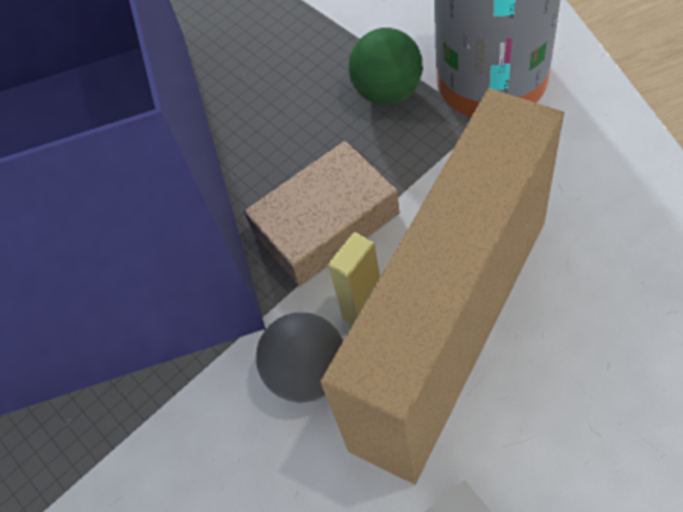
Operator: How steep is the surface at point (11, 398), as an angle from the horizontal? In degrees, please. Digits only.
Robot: 90
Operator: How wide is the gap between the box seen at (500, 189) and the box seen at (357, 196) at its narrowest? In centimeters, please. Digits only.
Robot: 3.7
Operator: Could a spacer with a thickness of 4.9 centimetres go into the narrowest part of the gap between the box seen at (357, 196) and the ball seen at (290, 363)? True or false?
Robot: false
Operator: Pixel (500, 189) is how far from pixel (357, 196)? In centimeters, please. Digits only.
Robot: 10.5
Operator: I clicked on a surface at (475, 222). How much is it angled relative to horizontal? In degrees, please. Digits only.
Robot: 0
